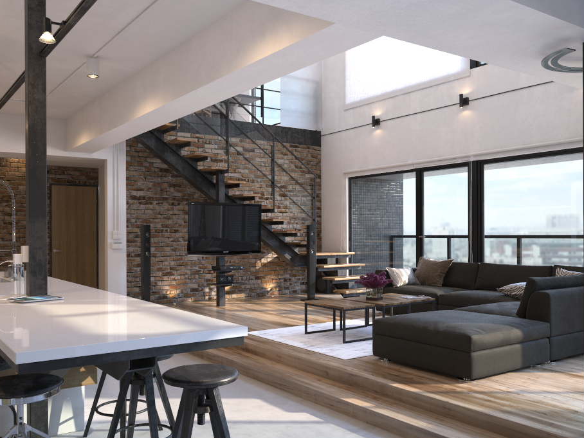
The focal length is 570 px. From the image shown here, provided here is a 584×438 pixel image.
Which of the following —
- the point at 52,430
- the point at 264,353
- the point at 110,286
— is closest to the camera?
the point at 52,430

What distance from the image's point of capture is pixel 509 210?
7468 mm

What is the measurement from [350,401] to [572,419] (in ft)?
4.51

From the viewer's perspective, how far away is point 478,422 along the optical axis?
338 centimetres

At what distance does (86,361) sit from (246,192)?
25.6 ft

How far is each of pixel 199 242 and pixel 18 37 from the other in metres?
3.94

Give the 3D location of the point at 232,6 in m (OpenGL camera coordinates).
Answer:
(-0.42, 1.50, -4.06)

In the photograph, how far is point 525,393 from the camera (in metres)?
3.77

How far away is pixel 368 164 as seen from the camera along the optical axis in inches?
375

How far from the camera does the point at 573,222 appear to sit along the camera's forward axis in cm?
678

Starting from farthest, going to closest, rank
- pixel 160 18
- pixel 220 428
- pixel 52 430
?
pixel 160 18 > pixel 52 430 > pixel 220 428

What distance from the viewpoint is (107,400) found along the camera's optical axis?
4.30 m

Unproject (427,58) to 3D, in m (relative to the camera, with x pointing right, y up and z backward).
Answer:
(1.99, 2.36, -8.50)

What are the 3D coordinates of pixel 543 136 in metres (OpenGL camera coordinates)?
(3.06, 1.00, -7.01)

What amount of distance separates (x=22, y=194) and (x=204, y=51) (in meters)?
6.04

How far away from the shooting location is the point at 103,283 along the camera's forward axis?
9630 mm

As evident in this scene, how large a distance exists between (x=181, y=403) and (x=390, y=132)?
716cm

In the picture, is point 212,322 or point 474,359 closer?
point 212,322

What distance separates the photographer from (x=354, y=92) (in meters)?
9.81

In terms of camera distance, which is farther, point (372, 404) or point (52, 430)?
point (372, 404)

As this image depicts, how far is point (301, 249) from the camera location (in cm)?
1023

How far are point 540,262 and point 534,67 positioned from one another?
4.23 m

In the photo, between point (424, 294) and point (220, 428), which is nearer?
point (220, 428)
